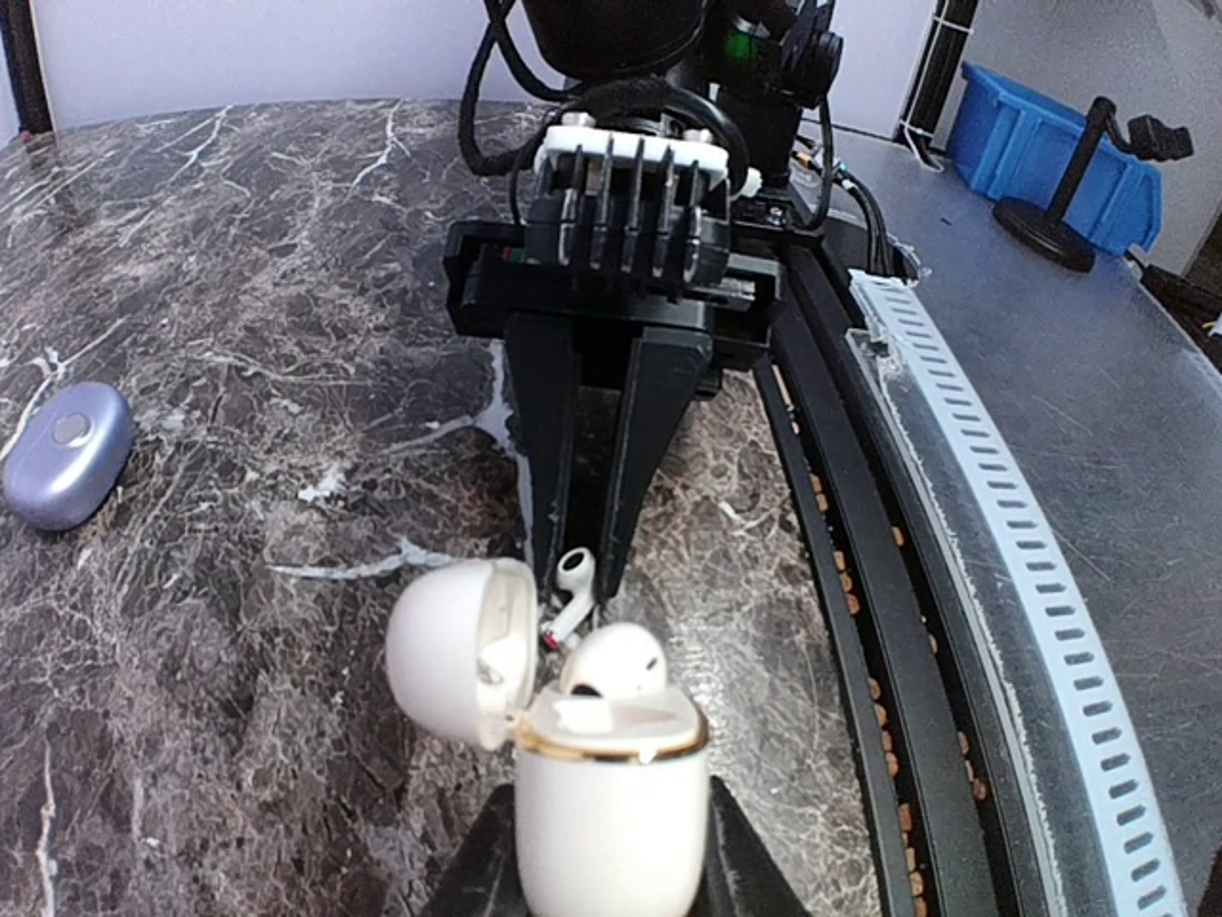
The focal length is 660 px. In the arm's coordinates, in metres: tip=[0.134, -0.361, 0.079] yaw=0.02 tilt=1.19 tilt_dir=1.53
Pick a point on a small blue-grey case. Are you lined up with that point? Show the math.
Small blue-grey case: at (73, 447)
Where the gripper would land if lowered vertically: (611, 809)
Gap right in the picture ≈ -0.181 m
Gap up in the picture ≈ 0.104 m
Picture right, in the arm's axes = (cos(yaw), sin(yaw)) = (cos(0.02), sin(0.02)) = (1.000, 0.020)
Picture up, in the arm's axes = (-sin(yaw), cos(yaw)) = (-0.020, 1.000)
Move = gap right * picture right + gap up * picture up = -0.181 * (1.000, 0.020) + 0.104 * (-0.020, 1.000) = (-0.183, 0.100) m
New position = tip + move = (0.134, -0.361) + (-0.183, 0.100) = (-0.049, -0.261) m
Length of the move = sqrt((-0.183)^2 + 0.100^2) = 0.209 m
Lined up (within 0.02 m)? 0.209 >= 0.02, so no
